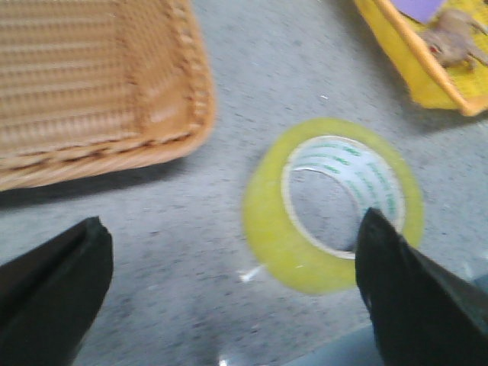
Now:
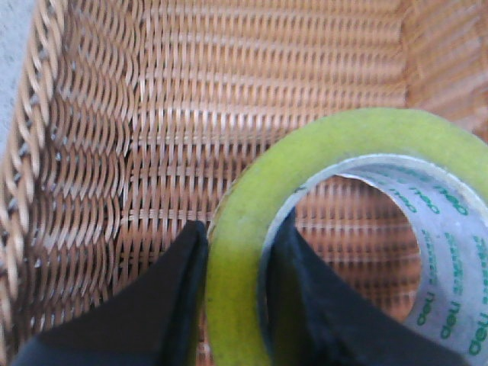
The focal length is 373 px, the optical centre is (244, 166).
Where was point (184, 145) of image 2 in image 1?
out of view
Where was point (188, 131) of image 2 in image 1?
out of view
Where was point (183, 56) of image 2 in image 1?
out of view
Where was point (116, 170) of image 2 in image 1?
out of view
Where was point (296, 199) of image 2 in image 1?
moved
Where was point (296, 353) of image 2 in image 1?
on the gripper
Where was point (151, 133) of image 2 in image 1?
out of view
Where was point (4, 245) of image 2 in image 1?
out of view
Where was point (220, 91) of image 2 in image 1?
out of view
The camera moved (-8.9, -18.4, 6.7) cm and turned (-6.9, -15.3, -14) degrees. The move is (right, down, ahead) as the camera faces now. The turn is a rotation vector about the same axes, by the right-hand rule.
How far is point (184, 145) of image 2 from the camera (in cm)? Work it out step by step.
Same point in image 1: out of view, so can't triangulate
Depth by eye ≈ 22.0 cm
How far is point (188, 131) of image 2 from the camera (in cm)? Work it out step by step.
Same point in image 1: out of view, so can't triangulate
Depth by eye ≈ 22.1 cm
